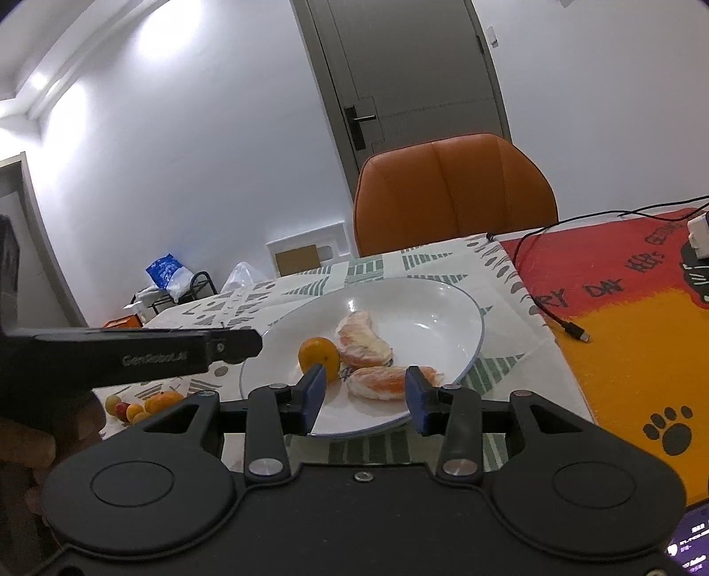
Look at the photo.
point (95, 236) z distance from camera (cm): 184
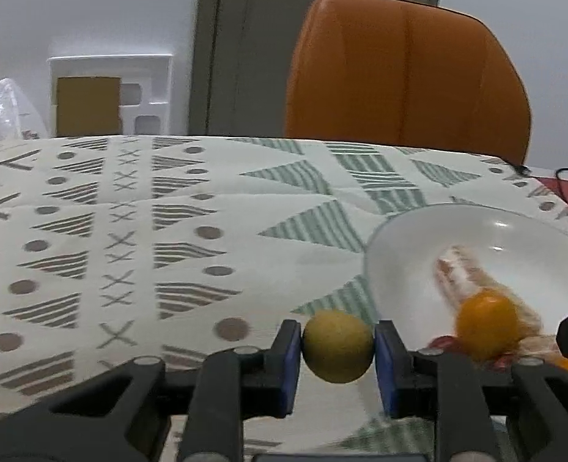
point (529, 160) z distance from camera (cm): 111
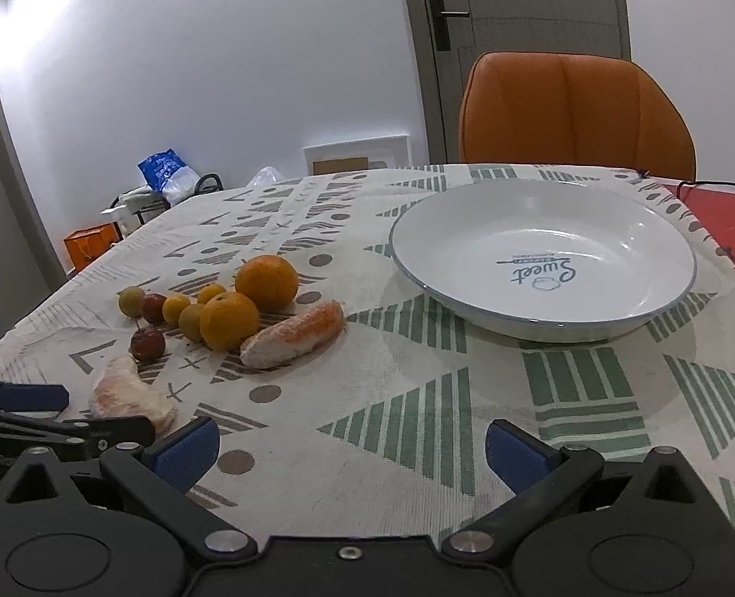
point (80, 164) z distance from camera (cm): 195
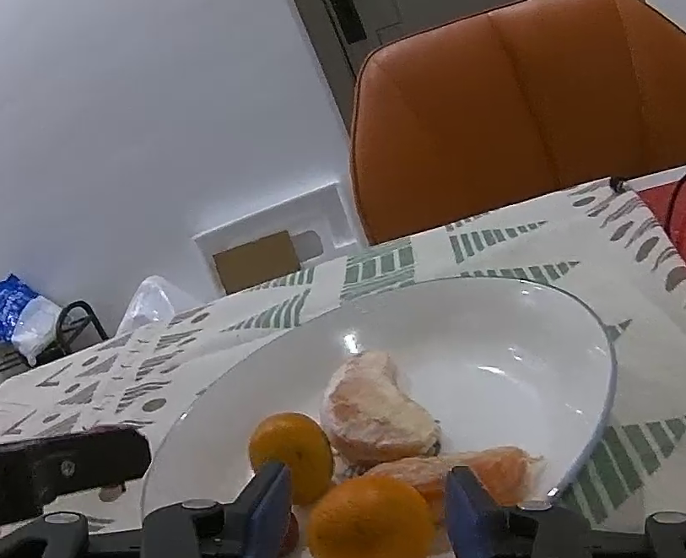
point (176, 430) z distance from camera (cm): 29
